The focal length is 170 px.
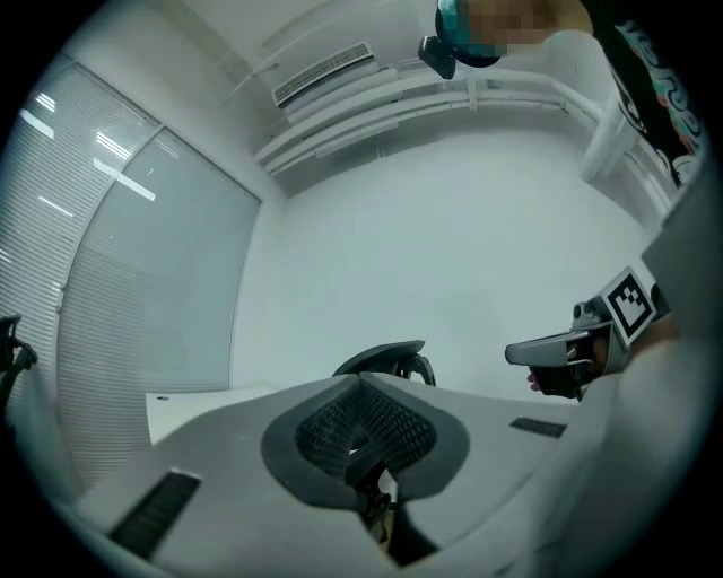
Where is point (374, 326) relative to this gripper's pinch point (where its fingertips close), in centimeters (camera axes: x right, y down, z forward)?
(5.8, 15.1, 79.3)

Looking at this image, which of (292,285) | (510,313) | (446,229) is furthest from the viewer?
(292,285)

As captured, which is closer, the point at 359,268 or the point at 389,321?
the point at 389,321

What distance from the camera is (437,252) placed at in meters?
0.859

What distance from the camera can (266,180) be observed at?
130.7 centimetres

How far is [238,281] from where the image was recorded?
1109 mm

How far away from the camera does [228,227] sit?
1.030 metres

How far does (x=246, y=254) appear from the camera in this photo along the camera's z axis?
1.174 metres

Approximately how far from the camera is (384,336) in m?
0.867

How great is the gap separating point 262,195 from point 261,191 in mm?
45

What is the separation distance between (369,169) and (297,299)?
3.836 ft

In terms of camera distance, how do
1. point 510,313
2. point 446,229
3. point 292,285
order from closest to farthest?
1. point 510,313
2. point 446,229
3. point 292,285

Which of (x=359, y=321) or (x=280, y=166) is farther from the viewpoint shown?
(x=280, y=166)

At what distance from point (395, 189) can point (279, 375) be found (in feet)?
5.098

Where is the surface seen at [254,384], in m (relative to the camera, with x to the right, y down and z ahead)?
(-0.832, 0.741, 1.094)

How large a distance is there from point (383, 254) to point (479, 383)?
83.3 cm

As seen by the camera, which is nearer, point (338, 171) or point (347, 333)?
point (347, 333)

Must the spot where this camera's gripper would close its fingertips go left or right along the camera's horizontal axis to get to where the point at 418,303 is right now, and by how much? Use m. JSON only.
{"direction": "right", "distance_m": 0.277}

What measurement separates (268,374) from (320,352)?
0.550 meters

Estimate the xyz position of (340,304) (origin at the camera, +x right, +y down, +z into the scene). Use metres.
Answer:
(-0.131, 0.093, 1.024)

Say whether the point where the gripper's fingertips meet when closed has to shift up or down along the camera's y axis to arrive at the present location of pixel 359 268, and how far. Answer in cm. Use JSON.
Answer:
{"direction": "up", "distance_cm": 18.1}

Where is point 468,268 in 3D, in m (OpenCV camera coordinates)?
(0.532, -0.105, 0.776)

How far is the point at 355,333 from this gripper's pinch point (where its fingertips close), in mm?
853

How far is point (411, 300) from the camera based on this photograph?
0.857 meters

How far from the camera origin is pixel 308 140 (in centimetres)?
107.6

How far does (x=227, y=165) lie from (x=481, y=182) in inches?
71.52

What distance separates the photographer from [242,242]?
1.138m
